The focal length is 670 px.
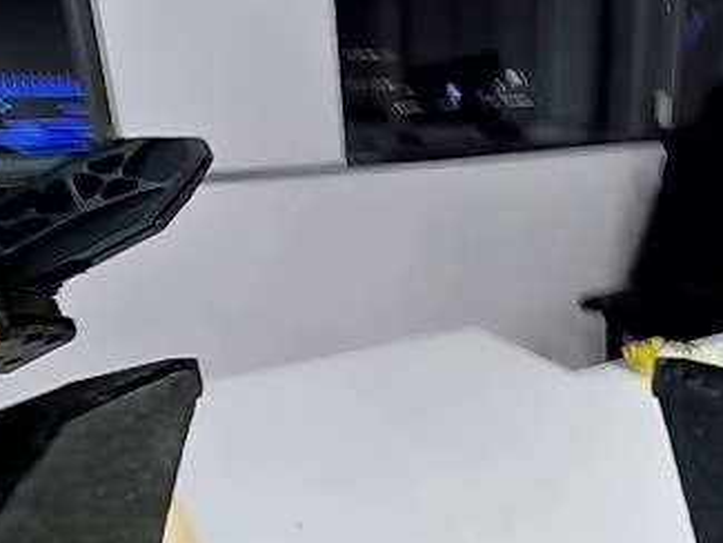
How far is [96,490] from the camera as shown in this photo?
7.6cm

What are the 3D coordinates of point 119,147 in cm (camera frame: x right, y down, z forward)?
(-8.0, -4.0, 24.4)

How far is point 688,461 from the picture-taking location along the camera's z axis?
0.277ft

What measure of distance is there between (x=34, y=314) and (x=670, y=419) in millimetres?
213

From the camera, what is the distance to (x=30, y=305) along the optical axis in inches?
9.43

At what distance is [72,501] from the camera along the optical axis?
0.072m

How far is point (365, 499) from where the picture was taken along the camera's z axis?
0.571 m

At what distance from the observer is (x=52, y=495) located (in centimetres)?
7.0

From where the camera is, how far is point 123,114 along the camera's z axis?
1.372 meters

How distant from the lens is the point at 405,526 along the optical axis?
0.528 meters

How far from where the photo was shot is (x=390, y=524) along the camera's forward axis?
21.01 inches

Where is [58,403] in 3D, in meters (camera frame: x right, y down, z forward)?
(-0.032, 0.015, 0.077)

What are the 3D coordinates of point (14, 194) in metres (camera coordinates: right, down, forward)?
(-0.111, -0.024, 0.238)
